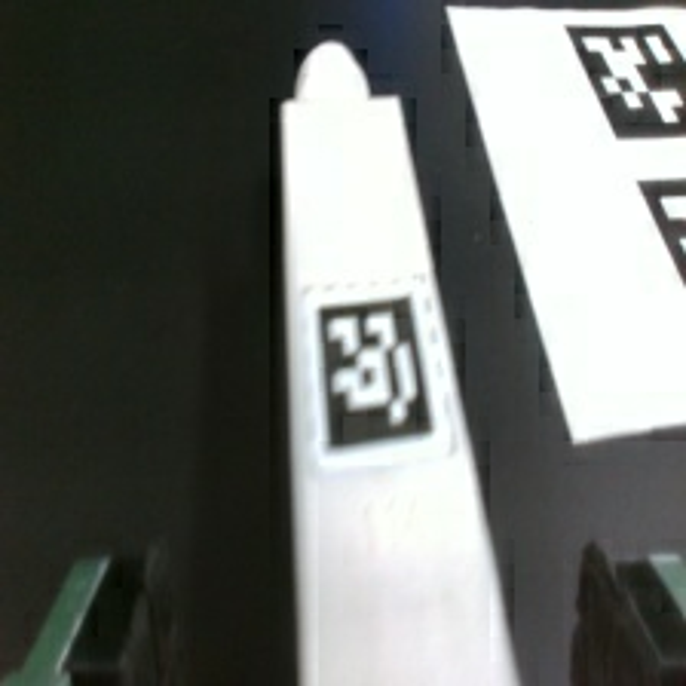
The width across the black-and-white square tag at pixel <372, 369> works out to 0.02 m.
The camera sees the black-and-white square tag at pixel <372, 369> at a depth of 0.09 m.
